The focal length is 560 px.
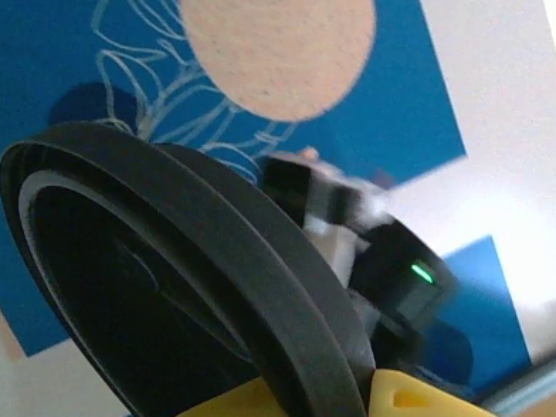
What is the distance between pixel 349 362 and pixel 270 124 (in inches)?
24.73

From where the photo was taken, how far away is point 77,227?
0.121m

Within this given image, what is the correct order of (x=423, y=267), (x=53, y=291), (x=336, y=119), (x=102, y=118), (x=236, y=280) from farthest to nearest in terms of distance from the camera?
(x=336, y=119), (x=102, y=118), (x=423, y=267), (x=53, y=291), (x=236, y=280)

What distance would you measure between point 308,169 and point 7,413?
579 millimetres

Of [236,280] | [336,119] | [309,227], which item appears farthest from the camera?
[336,119]

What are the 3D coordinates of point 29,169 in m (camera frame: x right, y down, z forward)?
(-0.042, -0.007, 0.098)

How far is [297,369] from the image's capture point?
6.9cm

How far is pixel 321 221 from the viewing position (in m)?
0.300

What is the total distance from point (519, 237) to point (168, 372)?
783 millimetres

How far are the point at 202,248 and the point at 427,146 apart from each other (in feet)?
2.356

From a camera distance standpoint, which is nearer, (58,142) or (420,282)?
(58,142)

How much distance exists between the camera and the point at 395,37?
0.709m

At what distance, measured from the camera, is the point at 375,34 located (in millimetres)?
703

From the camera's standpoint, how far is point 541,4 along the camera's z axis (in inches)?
29.46

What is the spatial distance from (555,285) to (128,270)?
0.865 meters

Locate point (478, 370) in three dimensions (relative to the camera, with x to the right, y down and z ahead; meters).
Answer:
(0.309, 0.251, 0.838)

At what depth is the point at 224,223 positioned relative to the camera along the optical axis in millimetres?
73

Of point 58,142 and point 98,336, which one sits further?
point 98,336

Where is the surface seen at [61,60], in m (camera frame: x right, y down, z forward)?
(-0.237, -0.163, 0.633)

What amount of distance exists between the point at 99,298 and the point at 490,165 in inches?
29.08

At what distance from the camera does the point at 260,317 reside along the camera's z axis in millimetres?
69

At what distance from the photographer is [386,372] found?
89 millimetres

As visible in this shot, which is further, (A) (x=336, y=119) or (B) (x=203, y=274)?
(A) (x=336, y=119)
